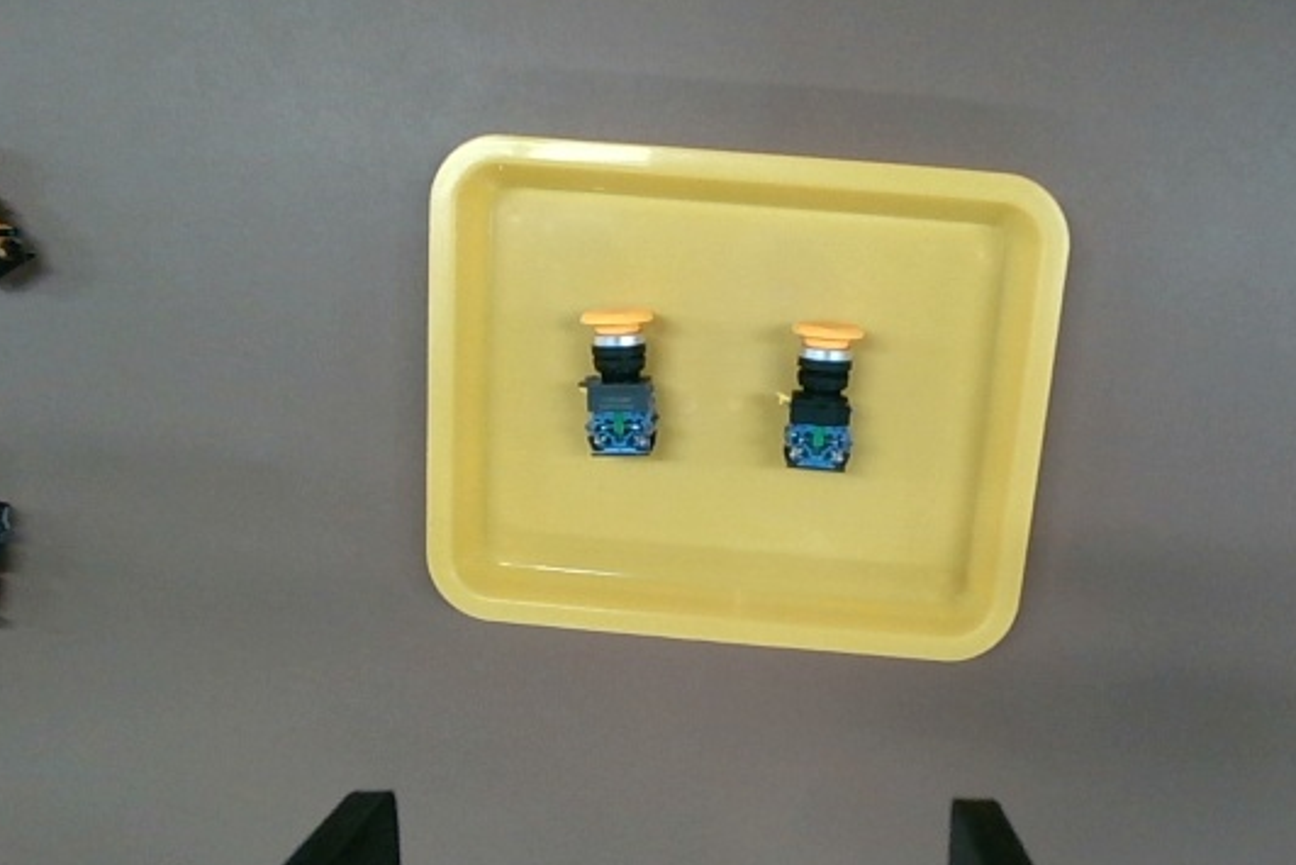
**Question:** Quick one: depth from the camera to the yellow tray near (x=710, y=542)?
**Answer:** Approximately 21.8 in.

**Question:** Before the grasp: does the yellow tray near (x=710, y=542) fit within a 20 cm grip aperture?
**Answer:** No

